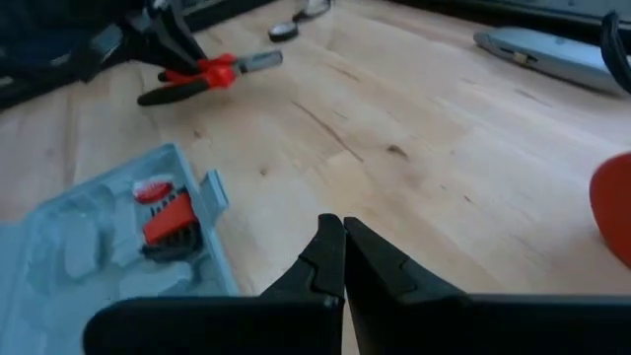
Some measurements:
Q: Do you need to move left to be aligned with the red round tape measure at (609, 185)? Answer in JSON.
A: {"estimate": false}
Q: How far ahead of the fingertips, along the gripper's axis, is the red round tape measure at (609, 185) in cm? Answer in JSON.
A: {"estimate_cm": 3.9}
